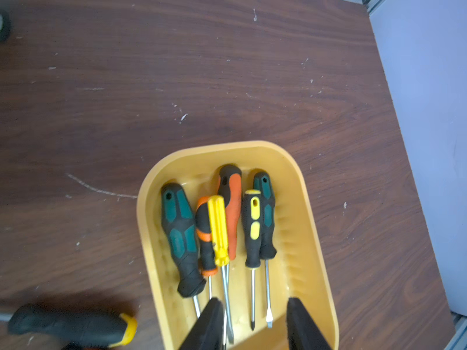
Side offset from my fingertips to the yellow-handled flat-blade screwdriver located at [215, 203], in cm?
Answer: 3.7 to the left
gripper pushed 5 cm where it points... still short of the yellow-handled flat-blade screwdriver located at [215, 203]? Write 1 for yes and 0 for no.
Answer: 1
